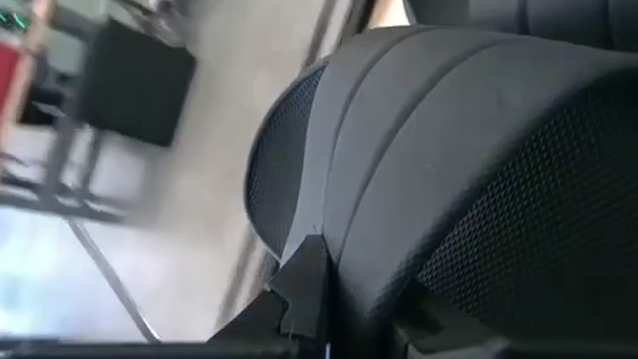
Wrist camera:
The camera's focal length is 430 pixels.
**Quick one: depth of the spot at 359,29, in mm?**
~449mm

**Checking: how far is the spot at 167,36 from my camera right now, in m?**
~2.903m

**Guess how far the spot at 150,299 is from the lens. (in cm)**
~239.3cm

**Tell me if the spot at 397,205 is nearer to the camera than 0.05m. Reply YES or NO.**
NO

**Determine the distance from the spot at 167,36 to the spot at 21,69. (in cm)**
~95.2cm

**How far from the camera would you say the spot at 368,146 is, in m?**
~0.096m

